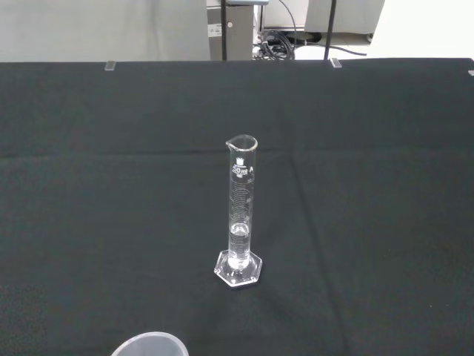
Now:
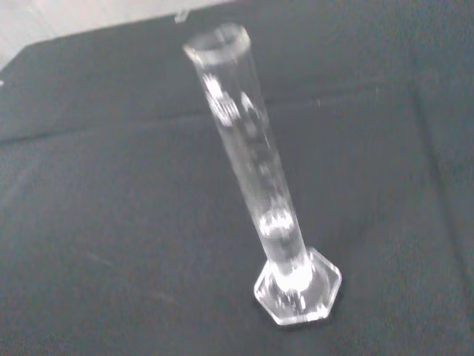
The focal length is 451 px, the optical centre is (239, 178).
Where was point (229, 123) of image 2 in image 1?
[241, 176]
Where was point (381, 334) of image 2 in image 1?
[284, 289]
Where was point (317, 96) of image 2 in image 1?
hidden
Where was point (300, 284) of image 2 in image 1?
[242, 264]
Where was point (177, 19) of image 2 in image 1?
[106, 68]
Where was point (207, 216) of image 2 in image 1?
[171, 225]
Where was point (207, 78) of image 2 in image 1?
[237, 157]
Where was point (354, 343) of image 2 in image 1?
[271, 294]
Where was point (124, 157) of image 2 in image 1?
[93, 179]
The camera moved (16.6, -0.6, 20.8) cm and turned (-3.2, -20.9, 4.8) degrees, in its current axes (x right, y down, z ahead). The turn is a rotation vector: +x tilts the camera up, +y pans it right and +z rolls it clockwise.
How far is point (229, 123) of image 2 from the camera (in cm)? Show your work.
Match in image 1: (241, 176)
Lens distortion: small
Without the rotation = (241, 176) rotated by (3.2, 20.9, -4.8) degrees = (412, 142)
Shift in x = 412 − 229 = 183 px
Pixels from centre = 412 − 239 = 173 px
Depth = (focal length × move right − pixels from centre × move ahead) ÷ shift = (451 × 16.6 − 173 × 20.8) ÷ 183 = (7486.6 − 3598.4) ÷ 183 = 3888.2 ÷ 183 = 21.2 cm
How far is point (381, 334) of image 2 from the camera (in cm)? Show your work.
Match in image 1: (284, 289)
Lens distortion: small
Without the rotation = (284, 289) rotated by (3.2, 20.9, -4.8) degrees = (472, 262)
Shift in x = 472 − 381 = 91 px
Pixels from centre = 472 − 239 = 233 px
Depth = (focal length × move right − pixels from centre × move ahead) ÷ shift = (451 × 16.6 − 233 × 20.8) ÷ 91 = (7486.6 − 4846.4) ÷ 91 = 2640.2 ÷ 91 = 29.0 cm
